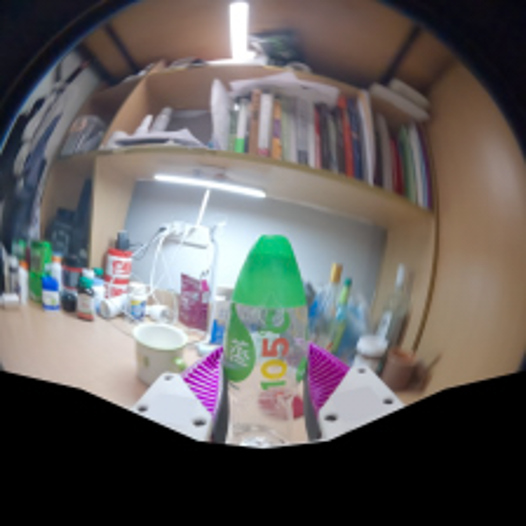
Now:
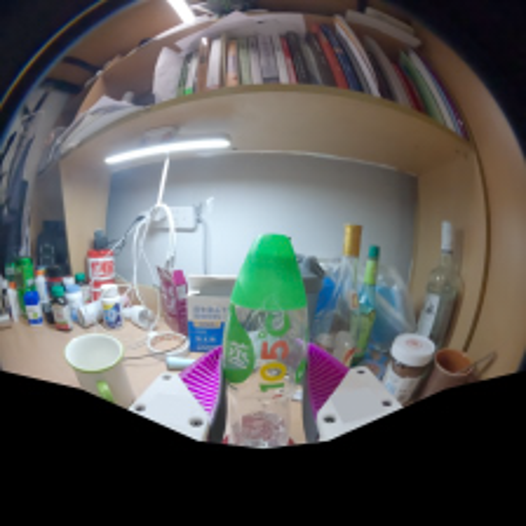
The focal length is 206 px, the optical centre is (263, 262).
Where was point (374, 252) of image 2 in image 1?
[348, 281]
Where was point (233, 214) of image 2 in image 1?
[241, 240]
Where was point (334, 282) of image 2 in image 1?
[321, 300]
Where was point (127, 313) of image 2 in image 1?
[147, 310]
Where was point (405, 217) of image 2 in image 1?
[373, 257]
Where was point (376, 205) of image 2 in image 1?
[352, 246]
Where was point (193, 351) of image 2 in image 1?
[212, 343]
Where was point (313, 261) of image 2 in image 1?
[309, 285]
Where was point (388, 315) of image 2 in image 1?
[354, 324]
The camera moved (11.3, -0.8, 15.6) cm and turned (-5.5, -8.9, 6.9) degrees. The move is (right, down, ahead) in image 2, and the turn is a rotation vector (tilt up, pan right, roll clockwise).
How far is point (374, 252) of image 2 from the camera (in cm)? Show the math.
Same point in image 1: (348, 281)
Lens distortion: too large to triangulate
Depth ≈ 33.3 cm
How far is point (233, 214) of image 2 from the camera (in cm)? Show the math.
Same point in image 1: (241, 240)
Lens distortion: small
Corrected for the turn = (241, 240) rotated by (5.5, 8.9, -6.9) degrees = (269, 221)
Parallax in x = 269 - 233 = 36 px
Pixels from centre = 269 - 263 = 6 px
Depth = (focal length * move right - pixels from centre * move ahead) / parallax = (206 * 11.3 - 6 * 15.6) / 36 = (2327.8 - 93.6) / 36 = 2234.2 / 36 = 62.1 cm
